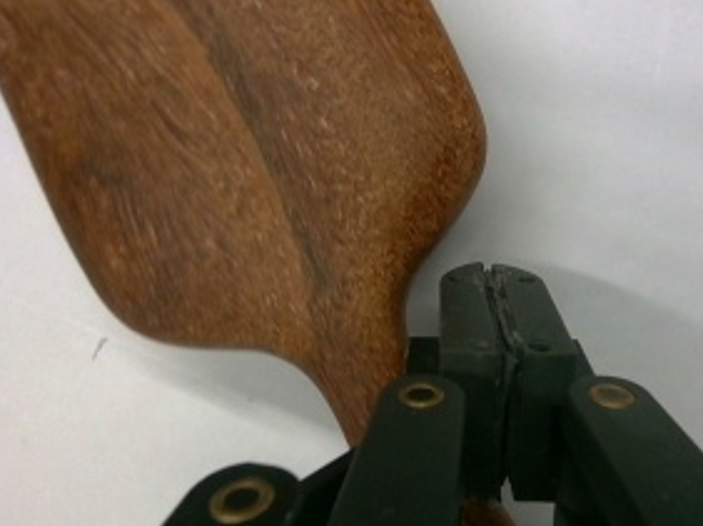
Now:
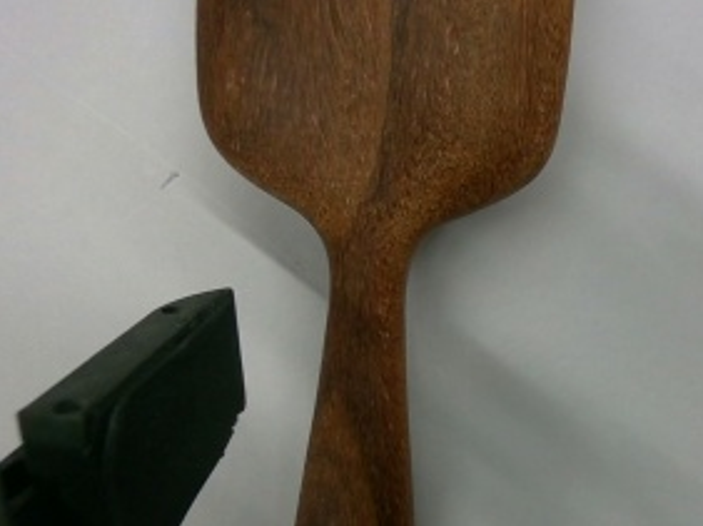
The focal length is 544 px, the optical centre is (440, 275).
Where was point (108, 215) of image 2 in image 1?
[44, 405]
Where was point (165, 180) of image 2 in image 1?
[94, 349]
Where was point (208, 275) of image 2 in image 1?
[157, 442]
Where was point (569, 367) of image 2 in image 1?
hidden
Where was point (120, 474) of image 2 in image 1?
on the gripper
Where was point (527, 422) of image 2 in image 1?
hidden
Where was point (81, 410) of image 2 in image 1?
on the gripper
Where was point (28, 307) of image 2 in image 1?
out of view
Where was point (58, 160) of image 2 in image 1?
out of view
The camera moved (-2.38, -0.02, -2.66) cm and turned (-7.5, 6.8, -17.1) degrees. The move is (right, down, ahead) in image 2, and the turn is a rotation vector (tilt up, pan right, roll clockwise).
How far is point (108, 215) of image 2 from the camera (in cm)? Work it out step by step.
Match in image 1: (44, 405)
Lens distortion: small
With the camera's turn undone = (44, 405) rotated by (7.5, -6.8, 17.1) degrees = (-73, 199)
Disparity in x = -73 - 108 = -181 px
Pixels from centre = -73 - 440 = -513 px
Depth = (focal length * move right - pixels from centre * move ahead) / disparity = (544 * (-2.38) - (-513) * (-2.66)) / (-181) = (-1294.72 - 1364.58) / (-181) = -2659.3 / (-181) = 14.7 cm
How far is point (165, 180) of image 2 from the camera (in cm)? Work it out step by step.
Match in image 1: (94, 349)
Lens distortion: small
With the camera's turn undone = (94, 349) rotated by (7.5, -6.8, 17.1) degrees = (-2, 157)
Disparity in x = -2 - 165 = -167 px
Pixels from centre = -2 - 440 = -442 px
Depth = (focal length * move right - pixels from centre * move ahead) / disparity = (544 * (-2.38) - (-442) * (-2.66)) / (-167) = (-1294.72 - 1175.72) / (-167) = -2470.44 / (-167) = 14.8 cm
